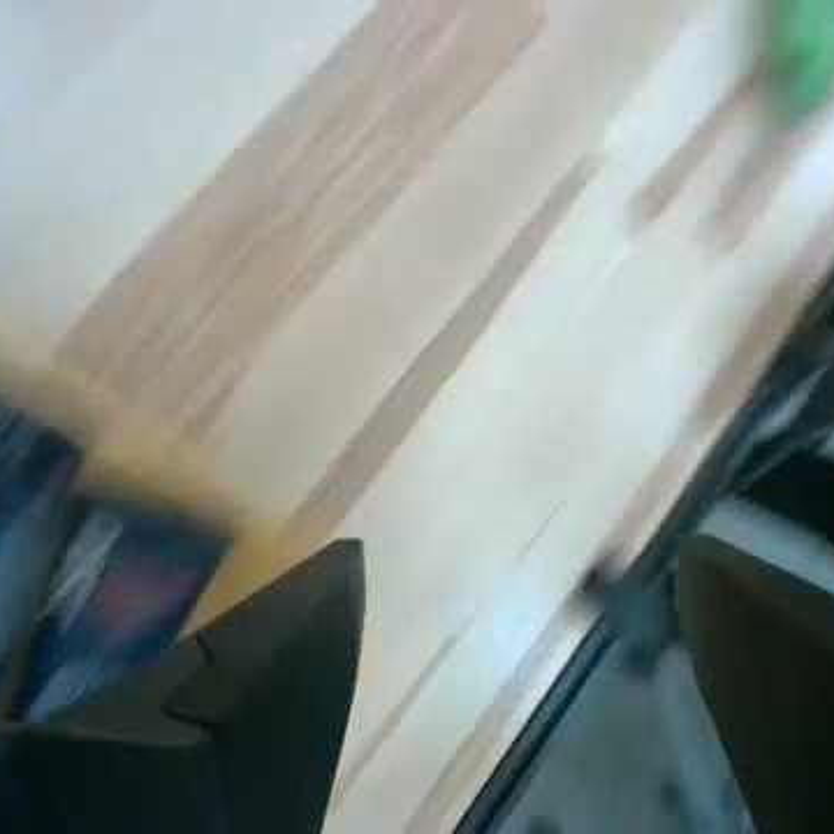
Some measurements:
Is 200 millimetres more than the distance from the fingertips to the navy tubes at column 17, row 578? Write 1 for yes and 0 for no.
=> 1
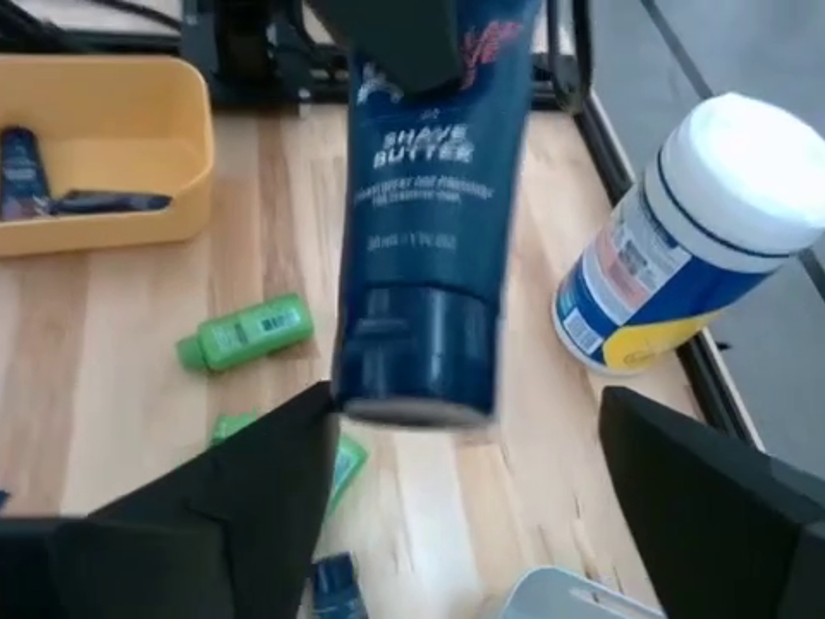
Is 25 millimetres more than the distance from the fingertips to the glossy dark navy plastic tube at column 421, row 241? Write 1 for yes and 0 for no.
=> 0
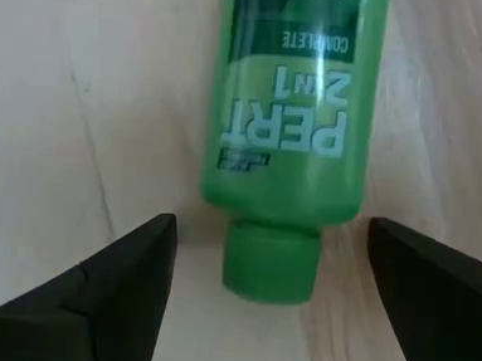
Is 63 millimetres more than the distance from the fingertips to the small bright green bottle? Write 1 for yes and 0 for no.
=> 1
